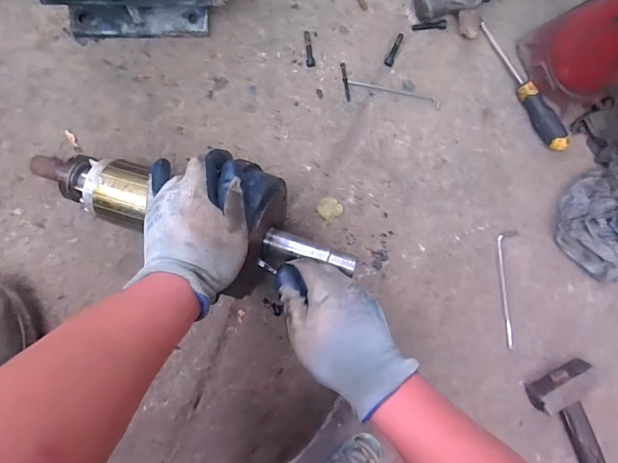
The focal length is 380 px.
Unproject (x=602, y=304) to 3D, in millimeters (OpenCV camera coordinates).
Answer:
(495, 123, 646)

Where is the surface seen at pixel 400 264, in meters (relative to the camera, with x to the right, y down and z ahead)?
(0.140, 0.050, 0.583)

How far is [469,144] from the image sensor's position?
585 millimetres

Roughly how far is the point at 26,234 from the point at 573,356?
0.863 m

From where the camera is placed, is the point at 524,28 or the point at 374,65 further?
the point at 524,28

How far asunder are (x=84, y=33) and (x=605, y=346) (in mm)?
930

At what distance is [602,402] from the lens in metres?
0.661

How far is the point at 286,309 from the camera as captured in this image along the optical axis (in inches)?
14.55

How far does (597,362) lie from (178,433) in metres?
0.688

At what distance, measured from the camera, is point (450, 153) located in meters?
0.579

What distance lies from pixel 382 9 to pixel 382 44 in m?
0.051

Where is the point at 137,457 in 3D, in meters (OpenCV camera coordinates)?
(-0.250, 0.329, 0.559)

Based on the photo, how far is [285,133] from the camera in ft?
1.801

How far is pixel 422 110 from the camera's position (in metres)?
0.570

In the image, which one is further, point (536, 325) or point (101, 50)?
point (536, 325)

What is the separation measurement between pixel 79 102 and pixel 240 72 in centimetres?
22.0

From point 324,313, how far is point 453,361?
36.5 centimetres

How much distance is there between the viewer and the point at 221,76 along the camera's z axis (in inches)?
21.13

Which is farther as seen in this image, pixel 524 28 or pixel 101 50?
pixel 524 28

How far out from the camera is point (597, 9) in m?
0.481

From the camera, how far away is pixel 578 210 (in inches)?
23.36
